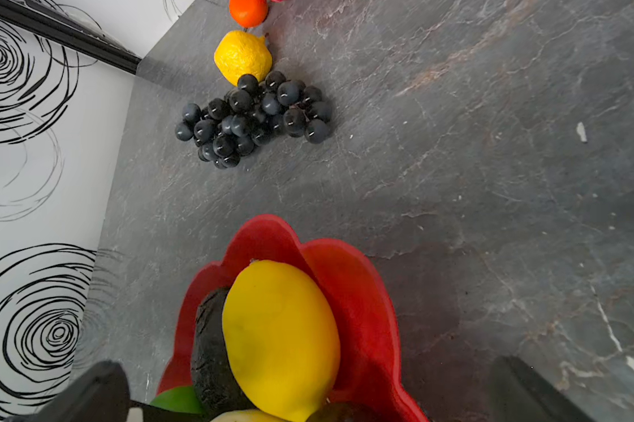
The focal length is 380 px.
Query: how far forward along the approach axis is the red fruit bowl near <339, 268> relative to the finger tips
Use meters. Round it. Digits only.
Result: 0.10
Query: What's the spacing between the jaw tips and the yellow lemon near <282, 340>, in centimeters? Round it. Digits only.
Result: 12
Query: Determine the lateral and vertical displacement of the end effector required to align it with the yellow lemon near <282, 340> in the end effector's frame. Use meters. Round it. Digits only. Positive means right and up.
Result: -0.01, -0.08
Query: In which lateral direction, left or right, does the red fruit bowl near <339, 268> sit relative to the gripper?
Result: right
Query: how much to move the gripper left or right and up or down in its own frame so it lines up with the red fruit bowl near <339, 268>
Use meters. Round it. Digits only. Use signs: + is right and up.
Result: 0.02, -0.05
